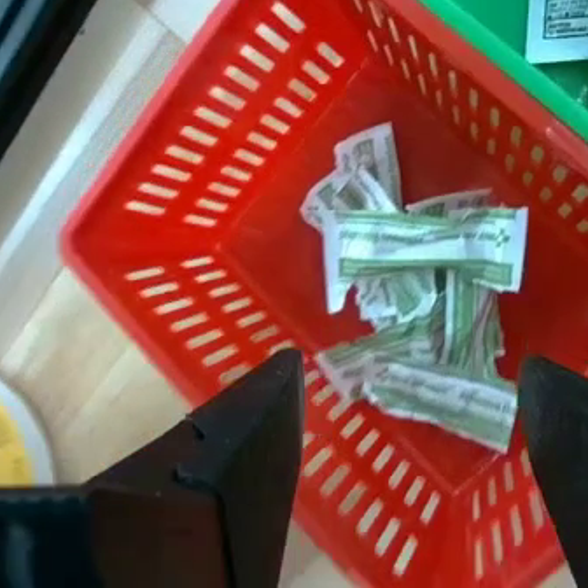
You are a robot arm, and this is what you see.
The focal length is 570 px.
Question: From the camera's view, to reach the red basket at pixel (319, 60), which way must the green-striped packet at pixel (424, 394) travel horizontally?
[A] left
[B] right
Answer: A

Question: Gripper should avoid the green-striped packet at pixel (424, 394). Up or down in the image?
[A] down
[B] up
Answer: B

Question: would the gripper's fingertips end up short of the red basket at pixel (319, 60) after going 4 cm forward?
[A] Yes
[B] No
Answer: A

